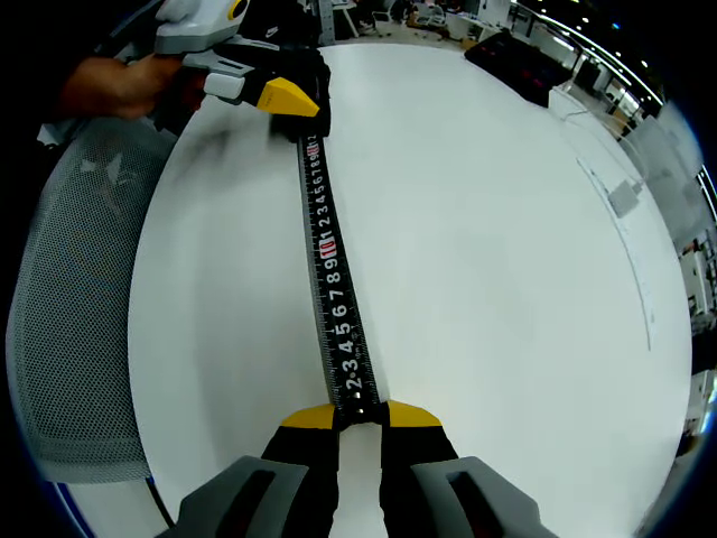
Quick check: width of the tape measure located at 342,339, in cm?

My estimate is 2 cm.

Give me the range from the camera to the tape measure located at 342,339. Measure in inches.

Approximately 4 in.

